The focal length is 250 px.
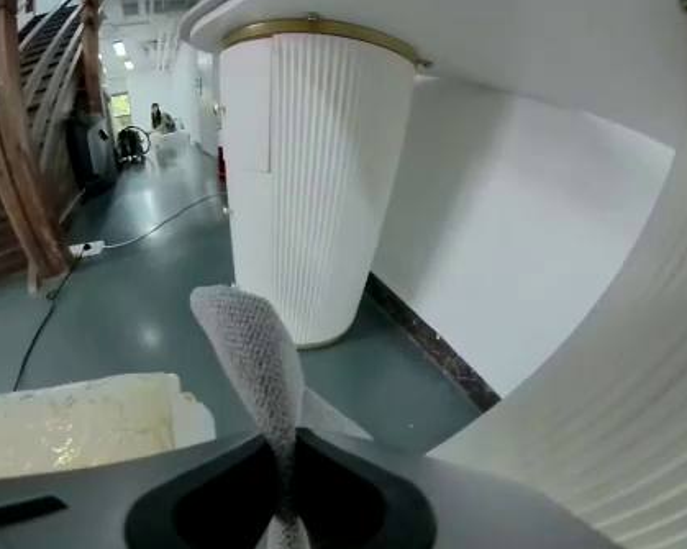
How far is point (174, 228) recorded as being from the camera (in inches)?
46.81

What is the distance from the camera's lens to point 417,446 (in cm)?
54.5

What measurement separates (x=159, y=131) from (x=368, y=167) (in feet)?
17.812

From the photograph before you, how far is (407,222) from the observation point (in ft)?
2.597

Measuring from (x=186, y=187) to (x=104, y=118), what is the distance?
50.25 inches

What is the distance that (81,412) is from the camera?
8.9cm

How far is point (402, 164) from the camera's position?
29.63 inches

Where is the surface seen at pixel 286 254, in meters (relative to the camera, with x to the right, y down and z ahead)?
(-0.122, -0.044, 0.527)

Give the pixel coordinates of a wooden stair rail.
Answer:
(10, 127)

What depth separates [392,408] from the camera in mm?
621

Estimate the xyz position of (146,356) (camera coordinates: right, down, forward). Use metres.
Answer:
(-0.566, 0.231, 0.551)

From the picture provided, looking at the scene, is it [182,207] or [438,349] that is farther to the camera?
[182,207]

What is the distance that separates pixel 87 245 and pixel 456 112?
160.5 cm

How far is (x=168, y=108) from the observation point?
3.621 metres

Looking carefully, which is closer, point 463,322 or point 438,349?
point 463,322

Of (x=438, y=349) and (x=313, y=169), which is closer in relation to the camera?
(x=313, y=169)

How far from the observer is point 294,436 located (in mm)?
85

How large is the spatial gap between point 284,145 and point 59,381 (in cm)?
87.4
